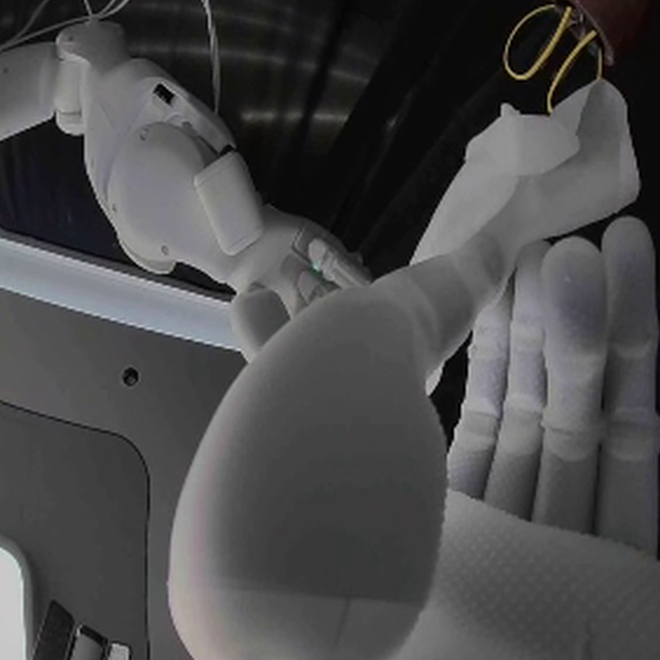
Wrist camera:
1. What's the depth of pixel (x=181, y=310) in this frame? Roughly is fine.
about 1.46 meters
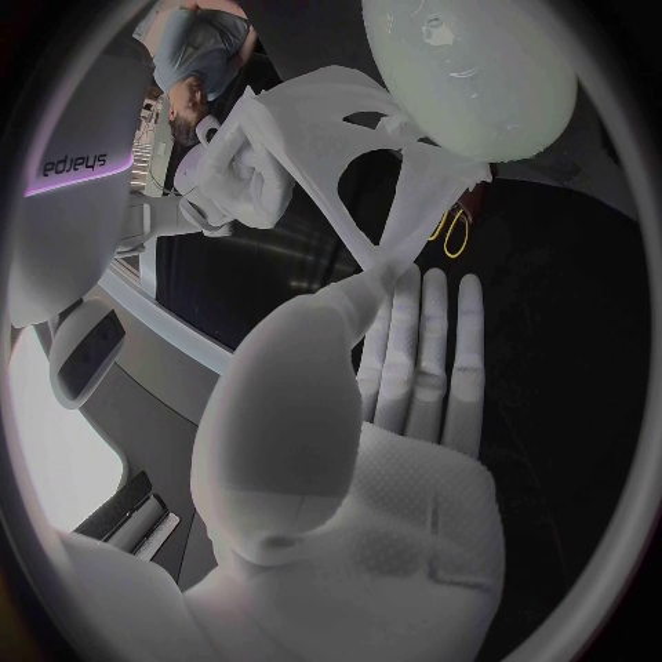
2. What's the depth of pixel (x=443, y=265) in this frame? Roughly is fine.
about 0.37 meters
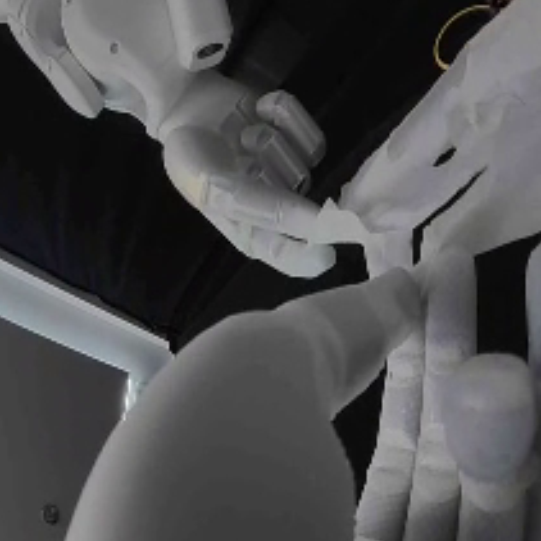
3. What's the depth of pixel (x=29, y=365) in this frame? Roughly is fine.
about 1.14 meters
